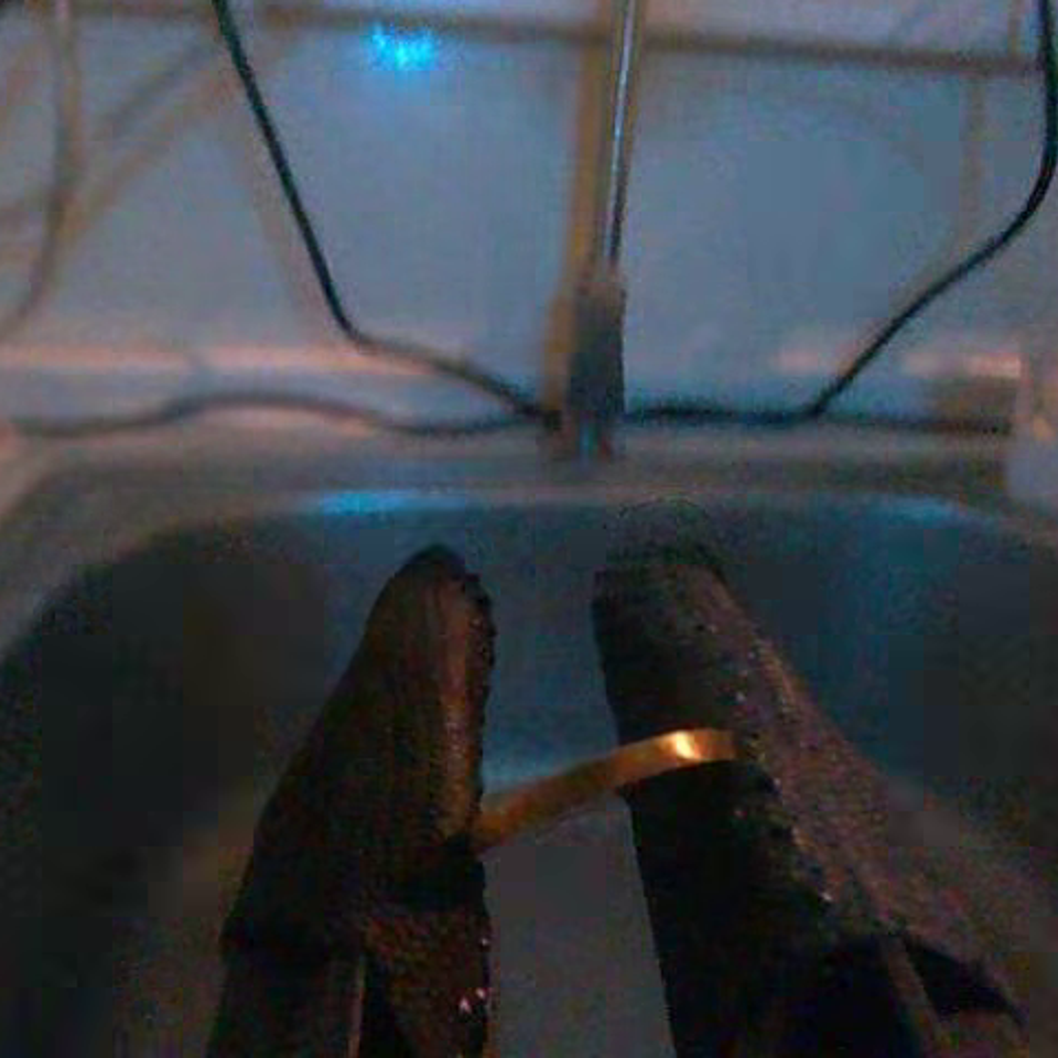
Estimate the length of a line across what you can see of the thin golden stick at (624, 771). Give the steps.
Actual size ≈ 2.1 cm
Edge pixels: (475, 827), (733, 732)
Apparent size = √((733 − 475)² + (827 − 732)²) = 275 px
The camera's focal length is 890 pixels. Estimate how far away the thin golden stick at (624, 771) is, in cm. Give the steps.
Depth = focal length × actual size / apparent size = 890 × 2.1 / 275 = 6.8 cm
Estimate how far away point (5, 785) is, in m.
0.268
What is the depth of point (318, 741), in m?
0.072
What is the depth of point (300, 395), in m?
0.479
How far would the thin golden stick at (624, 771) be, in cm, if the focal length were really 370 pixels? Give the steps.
Depth = focal length × actual size / apparent size = 370 × 2.1 / 275 = 2.8 cm
